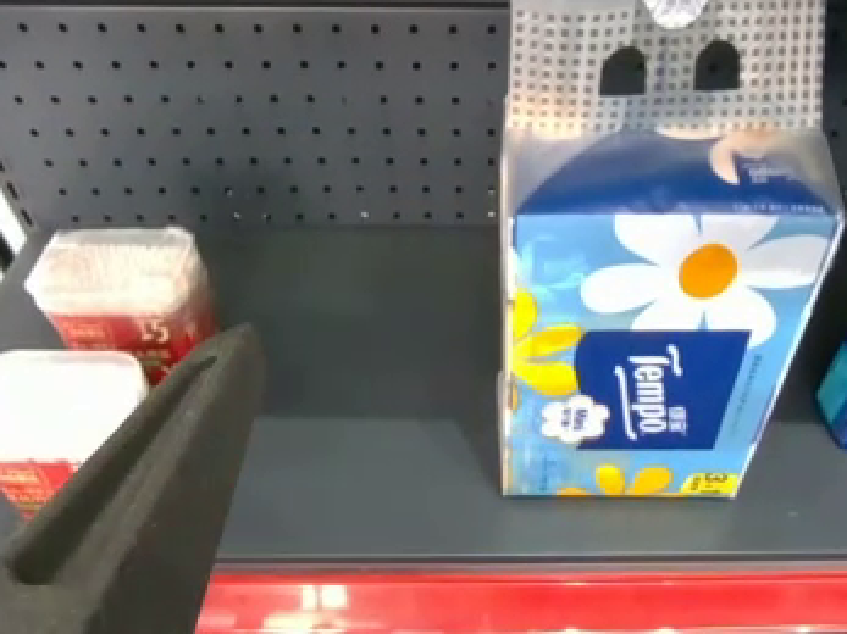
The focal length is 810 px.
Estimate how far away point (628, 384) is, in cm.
39.2
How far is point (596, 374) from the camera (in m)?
0.39
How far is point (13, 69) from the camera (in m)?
0.53
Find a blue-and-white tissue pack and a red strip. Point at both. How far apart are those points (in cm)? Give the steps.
Blue-and-white tissue pack: pixel (672, 210), depth ≈ 32.3 cm
Red strip: pixel (782, 601), depth ≈ 45.4 cm
Offset across the image ≈ 21.2 cm
Depth offset = 45.4 - 32.3 = 13.1 cm
Straight-line distance = sqrt(offset across the image^2 + depth offset^2) = sqrt(21.2^2 + 13.1^2) = 24.9 cm
